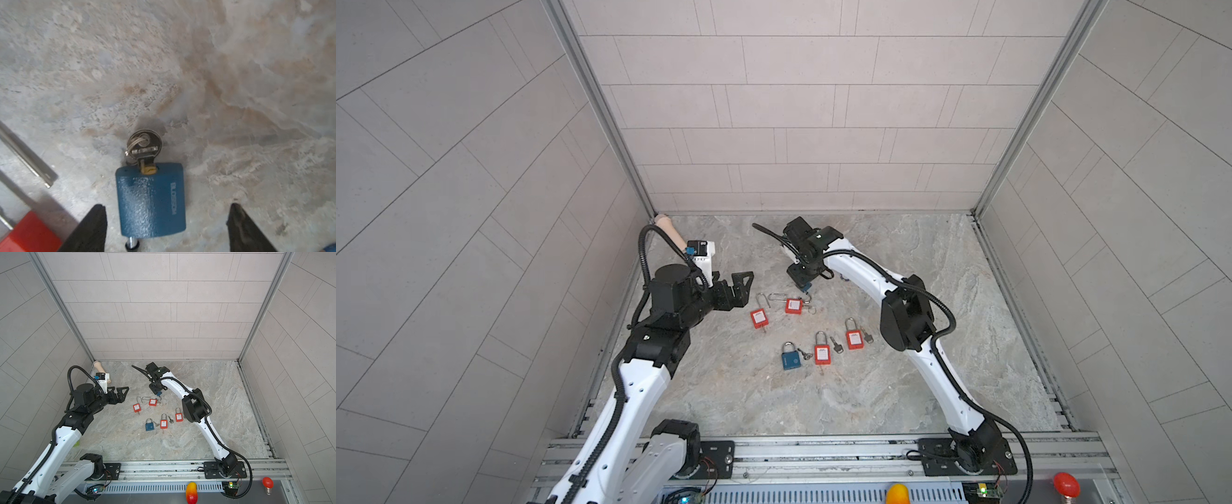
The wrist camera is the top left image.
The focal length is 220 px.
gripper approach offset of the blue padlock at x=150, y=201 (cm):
1.8
